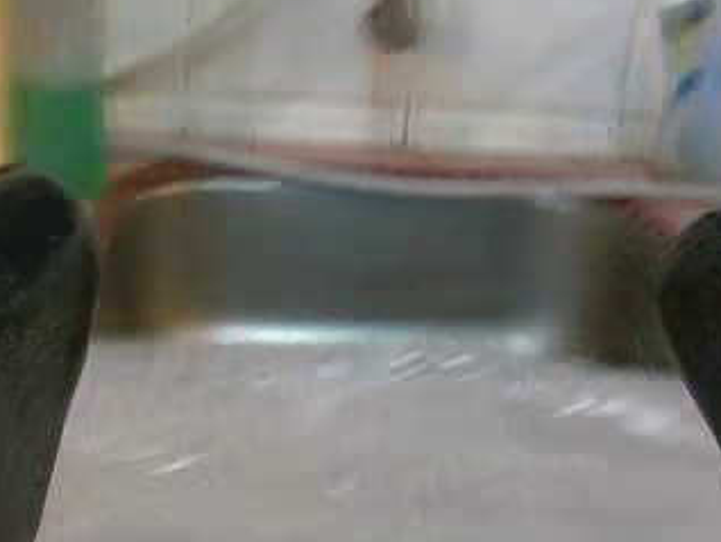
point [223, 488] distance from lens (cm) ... 33.4
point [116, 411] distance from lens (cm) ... 37.3
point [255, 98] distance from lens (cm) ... 77.5
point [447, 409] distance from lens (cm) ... 38.6
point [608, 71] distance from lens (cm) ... 79.2
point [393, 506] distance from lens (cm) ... 33.1
